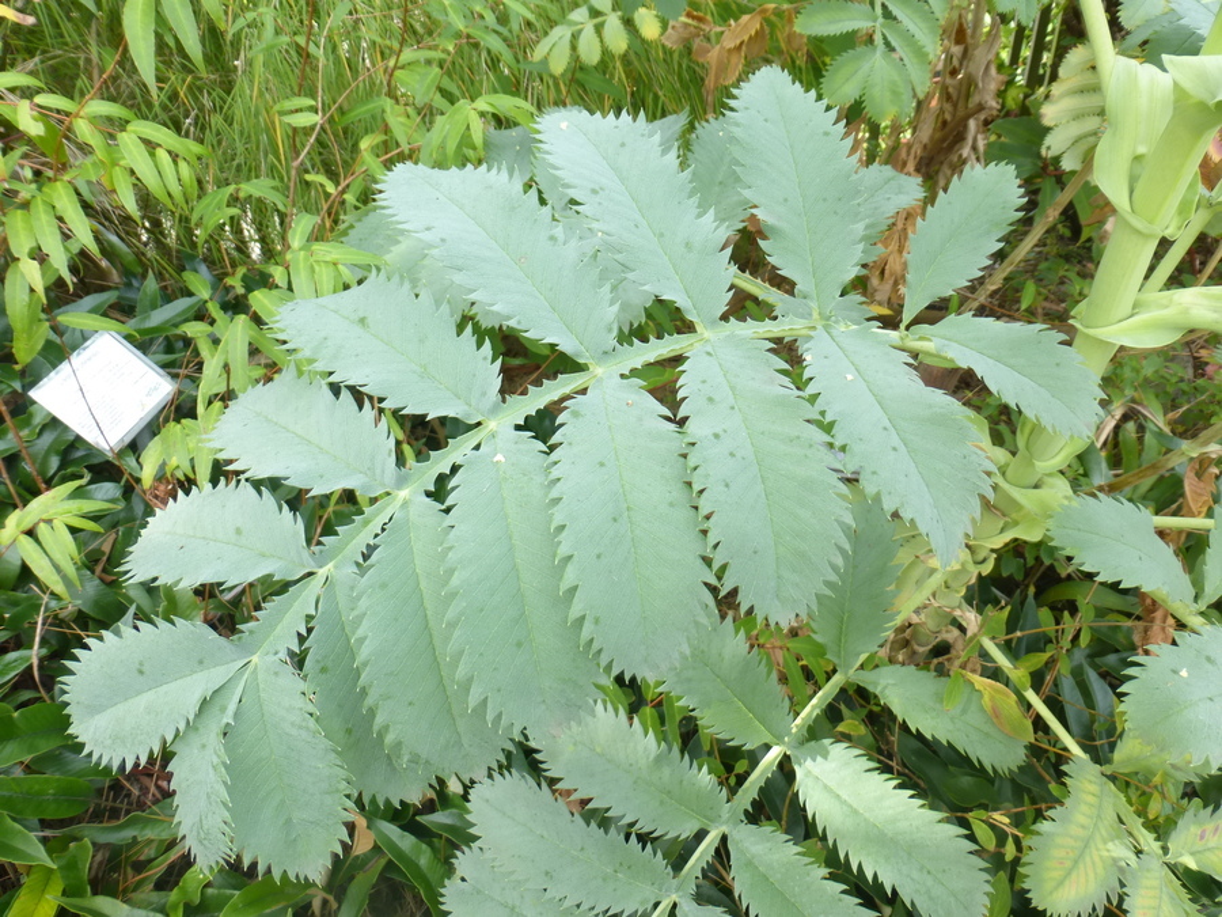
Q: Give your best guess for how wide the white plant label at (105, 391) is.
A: 8.1 centimeters.
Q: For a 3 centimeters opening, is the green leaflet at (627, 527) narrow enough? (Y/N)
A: N.
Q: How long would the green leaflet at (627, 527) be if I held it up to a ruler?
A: 10.1 centimeters.
